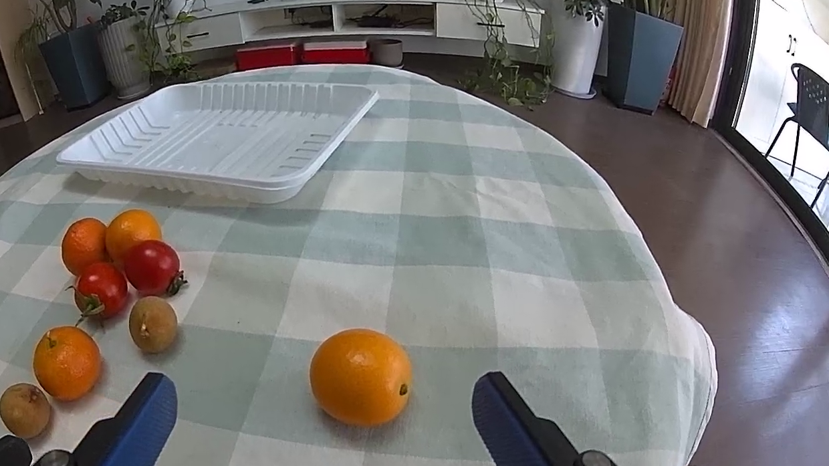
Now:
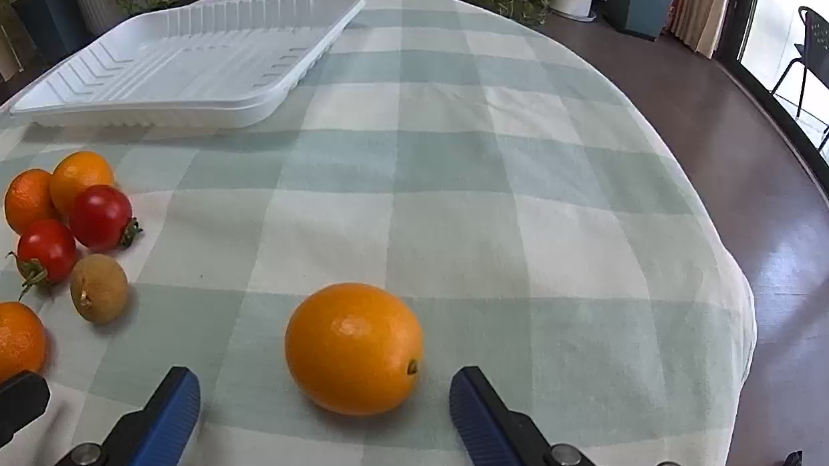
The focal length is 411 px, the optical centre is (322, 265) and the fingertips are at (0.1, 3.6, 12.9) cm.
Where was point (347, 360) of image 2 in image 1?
[356, 380]
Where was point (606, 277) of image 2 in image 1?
[561, 331]
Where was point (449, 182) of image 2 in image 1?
[439, 257]
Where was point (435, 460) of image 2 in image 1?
[419, 465]
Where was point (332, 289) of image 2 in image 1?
[346, 332]
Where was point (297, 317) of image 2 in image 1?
[321, 351]
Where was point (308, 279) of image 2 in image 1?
[325, 329]
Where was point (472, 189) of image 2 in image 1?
[457, 264]
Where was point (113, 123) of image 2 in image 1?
[155, 186]
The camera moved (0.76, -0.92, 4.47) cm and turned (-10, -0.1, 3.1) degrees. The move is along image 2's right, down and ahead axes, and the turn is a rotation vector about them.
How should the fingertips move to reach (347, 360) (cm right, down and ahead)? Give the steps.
Match in image 1: (356, 380)
Lens distortion: small
Without the rotation = (356, 380) rotated by (10, 0.1, -3.1) degrees = (360, 304)
Parallax in y = 304 - 360 = -56 px
Pixels from centre = 304 - 265 = 39 px
Depth = (focal length * move down - pixels from centre * move ahead) / parallax = (411 * (-0.92) - 39 * 4.47) / (-56) = (-378.12 - 174.33) / (-56) = -552.45 / (-56) = 9.9 cm
Right of the camera = (x - centre x) * depth / focal length = (347 - 322) * 9.9 / 411 = 0.6 cm
Down from the camera = (y - centre y) * depth / focal length = (360 - 265) * 9.9 / 411 = 2.3 cm
From the fingertips = (right, down, depth) - fingertips = (0.6, 2.3, 9.9) - (0.1, 3.6, 12.9) = (0.5, -1.3, -3.0) cm
Between the fingers? no
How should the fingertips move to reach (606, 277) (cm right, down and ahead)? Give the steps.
Match in image 1: (561, 331)
Lens distortion: too large to triangulate
Estimated depth ≈ 13.3 cm
Right of the camera ≈ 11.1 cm
Down from the camera ≈ 0.5 cm
From the fingertips = (right, down, depth) - fingertips = (11.1, 0.5, 13.3) - (0.1, 3.6, 12.9) = (11.0, -3.1, 0.4) cm
Between the fingers? no
